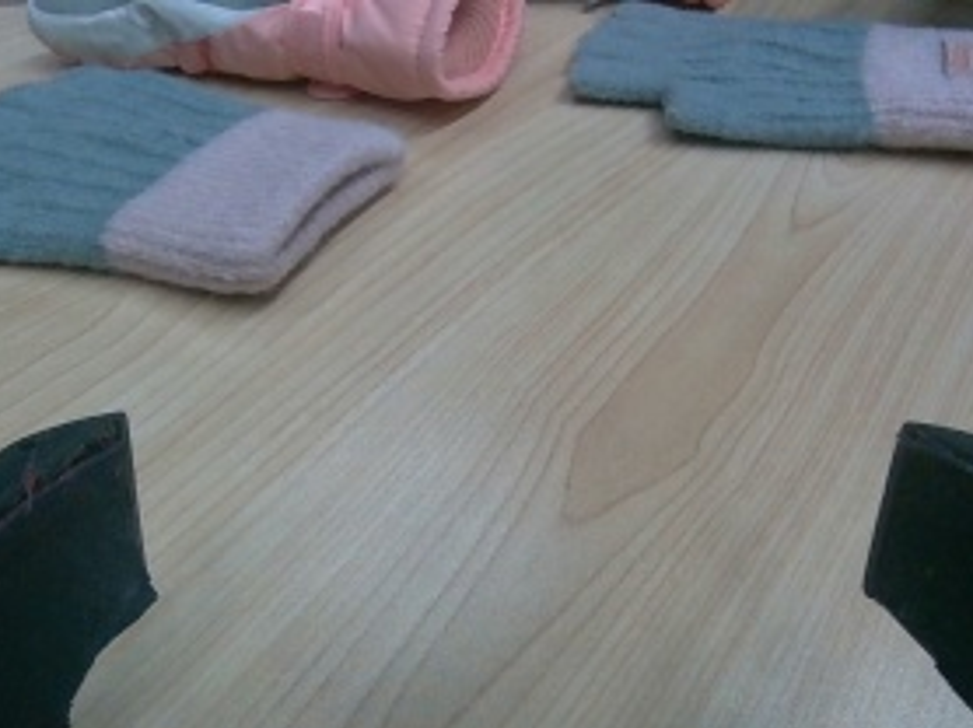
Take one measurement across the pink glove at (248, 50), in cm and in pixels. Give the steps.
Physical size ≈ 18.1 cm
Edges: (54, 50), (512, 50)
Size in the image = 512 − 54 = 458 px
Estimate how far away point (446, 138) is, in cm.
26.0
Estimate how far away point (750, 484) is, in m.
0.15
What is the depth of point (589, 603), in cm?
13.6
